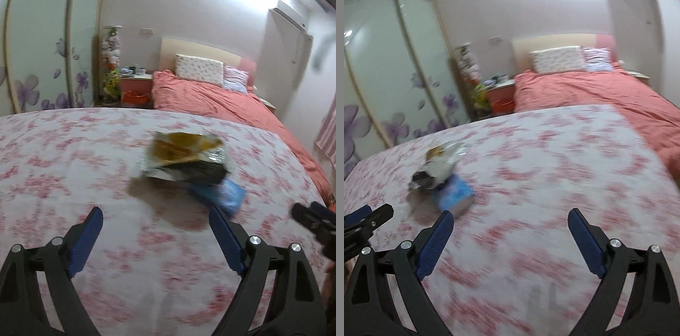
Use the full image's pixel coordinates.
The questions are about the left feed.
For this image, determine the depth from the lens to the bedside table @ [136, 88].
It's about 174.1 centimetres away.

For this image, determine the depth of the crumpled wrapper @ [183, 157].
It's about 18.6 centimetres away.

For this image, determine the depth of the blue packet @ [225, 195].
It's about 18.4 centimetres away.

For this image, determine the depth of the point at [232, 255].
It's about 7.2 centimetres away.

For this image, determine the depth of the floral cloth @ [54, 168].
It's about 19.7 centimetres away.

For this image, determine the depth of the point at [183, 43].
It's about 160.5 centimetres away.

